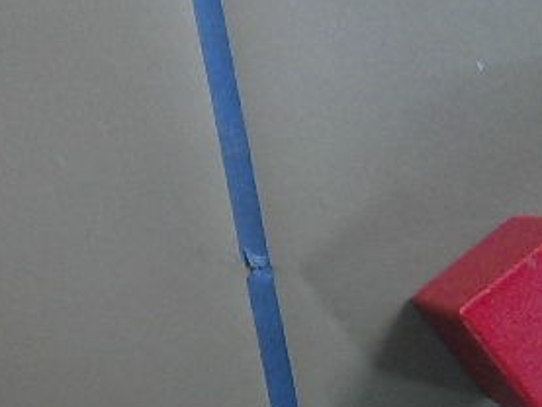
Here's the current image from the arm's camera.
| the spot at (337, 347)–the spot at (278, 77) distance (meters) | 0.098 |
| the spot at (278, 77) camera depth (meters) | 0.330 |
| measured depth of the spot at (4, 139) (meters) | 0.316 |
